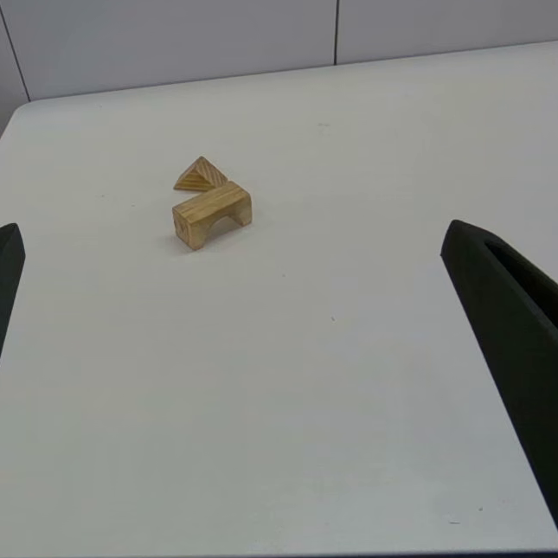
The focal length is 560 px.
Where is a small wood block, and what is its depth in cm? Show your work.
Position in the image: (221, 202)
Edge pixels: (176, 233), (249, 196)
Size in pixels = √((249 - 176)² + (233 - 196)²) = 82 px
Real size ≈ 6.7 cm
Distance = focal length · real size / size in pixels = 560 · 6.7 / 82 = 45.8 cm
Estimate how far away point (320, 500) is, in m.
0.292
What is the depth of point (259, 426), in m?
0.329
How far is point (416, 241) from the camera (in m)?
0.436
